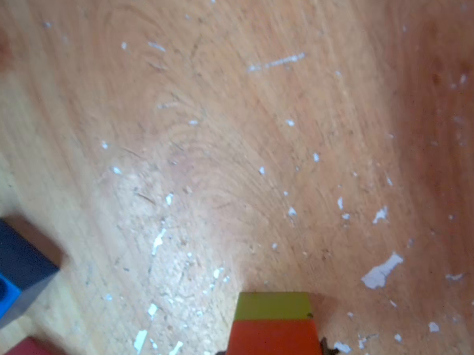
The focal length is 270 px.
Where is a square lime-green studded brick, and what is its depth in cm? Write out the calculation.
Location: (260, 306)
Edge pixels: (236, 306), (310, 305)
Size in the image = sqrt((310 - 236)^2 + (306 - 305)^2) = 74 px
True size ≈ 2.9 cm
Depth = focal length * true size / size in the image = 270 * 2.9 / 74 = 10.6 cm
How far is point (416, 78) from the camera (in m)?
0.10
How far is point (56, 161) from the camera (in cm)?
10.2
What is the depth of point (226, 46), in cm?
9.4
